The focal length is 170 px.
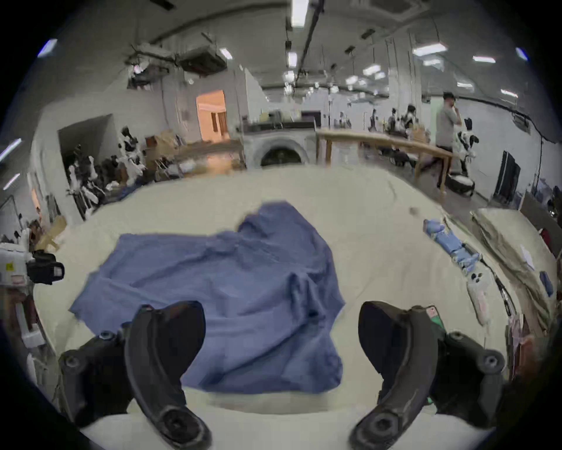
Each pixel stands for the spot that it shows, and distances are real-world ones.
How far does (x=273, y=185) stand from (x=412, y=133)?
2.11m

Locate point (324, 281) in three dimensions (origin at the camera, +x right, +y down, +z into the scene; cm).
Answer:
(7.1, 9.1, 25.5)

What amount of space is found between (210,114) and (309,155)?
18.708ft

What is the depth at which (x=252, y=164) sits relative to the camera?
1309mm

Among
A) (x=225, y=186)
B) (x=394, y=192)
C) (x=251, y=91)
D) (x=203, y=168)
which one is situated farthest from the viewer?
(x=251, y=91)

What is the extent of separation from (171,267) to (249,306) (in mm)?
197

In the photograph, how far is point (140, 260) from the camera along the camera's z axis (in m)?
0.31

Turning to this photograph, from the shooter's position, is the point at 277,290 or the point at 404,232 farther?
the point at 404,232

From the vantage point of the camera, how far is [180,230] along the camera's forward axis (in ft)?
1.41

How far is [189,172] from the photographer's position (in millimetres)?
1684

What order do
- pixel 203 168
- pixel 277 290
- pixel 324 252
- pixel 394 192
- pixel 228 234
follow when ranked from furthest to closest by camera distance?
pixel 203 168, pixel 394 192, pixel 228 234, pixel 324 252, pixel 277 290

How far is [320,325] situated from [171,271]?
0.967 ft

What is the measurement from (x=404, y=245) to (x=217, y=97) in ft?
21.78

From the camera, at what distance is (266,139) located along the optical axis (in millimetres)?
1175

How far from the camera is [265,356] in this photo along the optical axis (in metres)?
0.17

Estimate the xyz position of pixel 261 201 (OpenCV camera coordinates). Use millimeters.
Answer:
(-65, -77, 541)

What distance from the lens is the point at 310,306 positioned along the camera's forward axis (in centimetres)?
21.4

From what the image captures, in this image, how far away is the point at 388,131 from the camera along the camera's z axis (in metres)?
1.48

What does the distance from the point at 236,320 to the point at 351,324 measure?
0.17m

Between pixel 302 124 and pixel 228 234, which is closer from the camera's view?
pixel 228 234

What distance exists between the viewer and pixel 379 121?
4514 mm

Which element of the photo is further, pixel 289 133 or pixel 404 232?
pixel 289 133

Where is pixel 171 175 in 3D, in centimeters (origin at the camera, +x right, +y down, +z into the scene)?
(-263.2, -118.6, 334.4)
